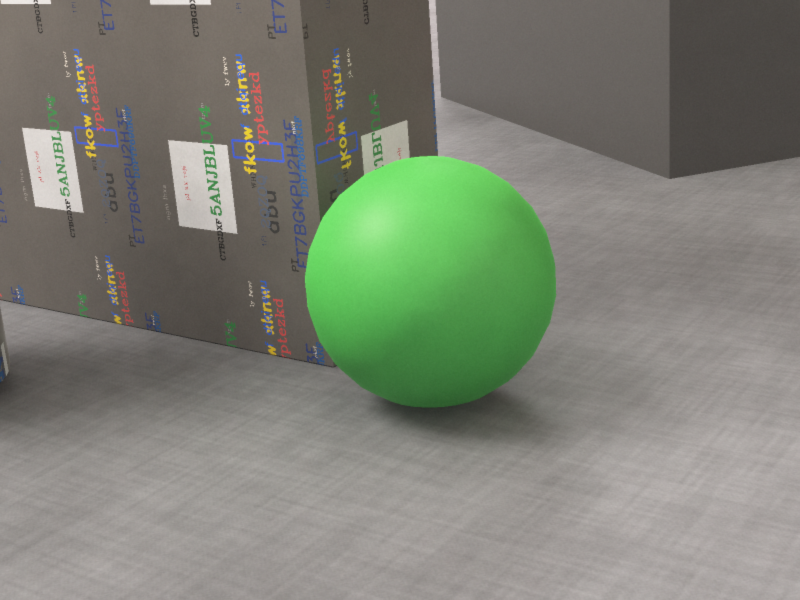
Work out whether the point at 694,126 or the ball seen at 430,282 is the more distant one. -> The point at 694,126.
If you measured straight from the ball seen at 430,282 to the point at 747,68 with a ruler, what would you get? In mm, please. -> 306 mm.
Calculate the distance from the point at 320,228 to the point at 101,71. In mm, please. -> 108 mm.
Kindly provide the distance between the point at 447,368 and the point at 458,194. In mm, please. -> 43 mm.
What distance separates the point at 747,68 from the camera? In mm, please. -> 558 mm.
I'm checking: the point at 458,194 further than 500 mm from the camera? Reply YES or NO. -> NO.
How far back from the lens is the point at 447,368? In mm, please. -> 315 mm.
what is distance of the point at 320,228 to the camera
In mm, please. -> 330 mm.
